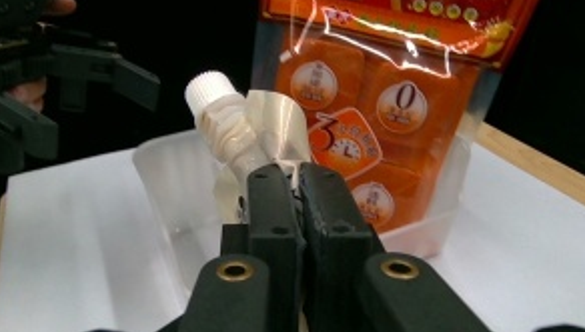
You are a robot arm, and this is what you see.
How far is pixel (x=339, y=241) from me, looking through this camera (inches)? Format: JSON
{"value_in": 3.0}
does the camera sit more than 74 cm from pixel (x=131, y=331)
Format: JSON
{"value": false}
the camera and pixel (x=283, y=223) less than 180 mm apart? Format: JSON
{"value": true}
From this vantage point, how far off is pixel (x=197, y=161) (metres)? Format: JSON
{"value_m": 0.368}
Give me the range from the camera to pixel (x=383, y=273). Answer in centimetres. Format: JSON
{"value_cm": 7.0}
